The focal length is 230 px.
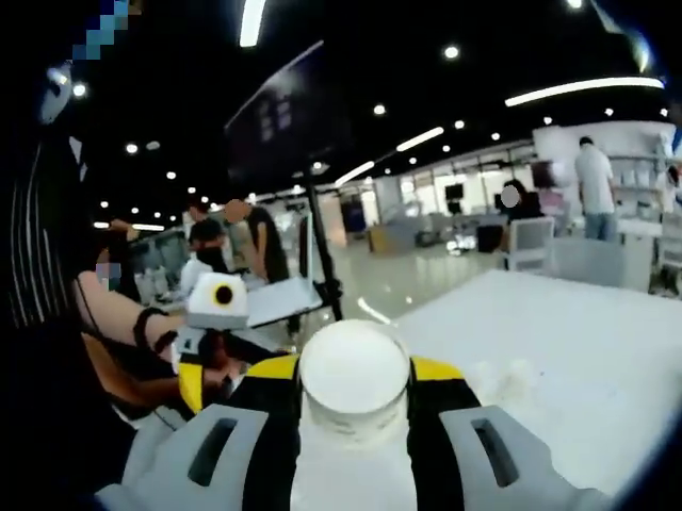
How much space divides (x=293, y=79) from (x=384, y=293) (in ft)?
10.27

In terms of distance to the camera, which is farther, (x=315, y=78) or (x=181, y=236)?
(x=181, y=236)

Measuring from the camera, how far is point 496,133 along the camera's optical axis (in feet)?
12.19

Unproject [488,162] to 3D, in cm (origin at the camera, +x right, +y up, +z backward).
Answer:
(336.5, 240.6, -451.1)

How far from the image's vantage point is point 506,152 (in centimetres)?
413.4

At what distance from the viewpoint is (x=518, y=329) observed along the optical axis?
486 mm

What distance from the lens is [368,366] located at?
92 millimetres

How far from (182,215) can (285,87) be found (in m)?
5.63

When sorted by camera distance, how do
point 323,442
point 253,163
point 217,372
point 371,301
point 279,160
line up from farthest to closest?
1. point 371,301
2. point 253,163
3. point 279,160
4. point 323,442
5. point 217,372

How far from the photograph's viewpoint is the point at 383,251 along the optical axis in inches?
223.60

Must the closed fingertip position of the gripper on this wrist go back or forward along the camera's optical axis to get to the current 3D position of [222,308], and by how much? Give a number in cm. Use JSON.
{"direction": "forward", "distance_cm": 8.8}

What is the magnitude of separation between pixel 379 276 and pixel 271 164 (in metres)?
3.69

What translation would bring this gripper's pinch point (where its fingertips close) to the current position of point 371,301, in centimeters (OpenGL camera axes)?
(24.9, -54.2, -300.6)

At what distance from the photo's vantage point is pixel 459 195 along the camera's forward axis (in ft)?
13.52

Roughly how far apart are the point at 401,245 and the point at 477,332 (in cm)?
510.1

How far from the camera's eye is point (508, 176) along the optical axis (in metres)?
4.30

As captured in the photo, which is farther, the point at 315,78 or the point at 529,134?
the point at 529,134

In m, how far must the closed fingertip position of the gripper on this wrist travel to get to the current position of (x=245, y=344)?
0.16

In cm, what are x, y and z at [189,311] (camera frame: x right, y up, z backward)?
(-17.2, -5.5, -18.9)

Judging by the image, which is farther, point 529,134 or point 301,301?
point 529,134

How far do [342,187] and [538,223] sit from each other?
4.78 metres

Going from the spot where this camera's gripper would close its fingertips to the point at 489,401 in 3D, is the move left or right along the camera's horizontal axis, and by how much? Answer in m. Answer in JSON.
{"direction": "right", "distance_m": 0.237}

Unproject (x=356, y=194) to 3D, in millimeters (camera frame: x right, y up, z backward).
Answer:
(92, 1631, -5525)

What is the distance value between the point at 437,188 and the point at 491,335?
17.601ft

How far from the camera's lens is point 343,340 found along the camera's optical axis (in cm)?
10.4

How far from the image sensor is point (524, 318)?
51.9 centimetres

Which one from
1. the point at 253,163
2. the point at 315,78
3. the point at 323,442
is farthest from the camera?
the point at 253,163
